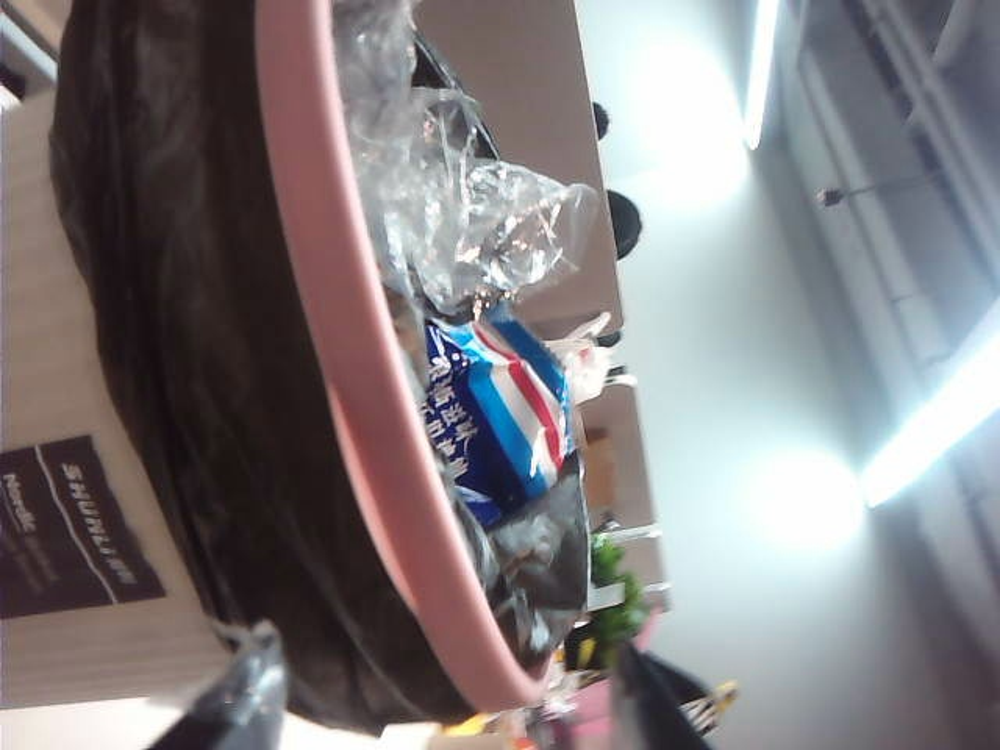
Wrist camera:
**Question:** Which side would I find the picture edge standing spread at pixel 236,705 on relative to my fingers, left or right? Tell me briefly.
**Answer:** Left, judging by the image.

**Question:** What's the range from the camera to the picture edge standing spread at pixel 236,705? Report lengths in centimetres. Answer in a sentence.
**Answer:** The camera is 8.5 cm from the picture edge standing spread at pixel 236,705.

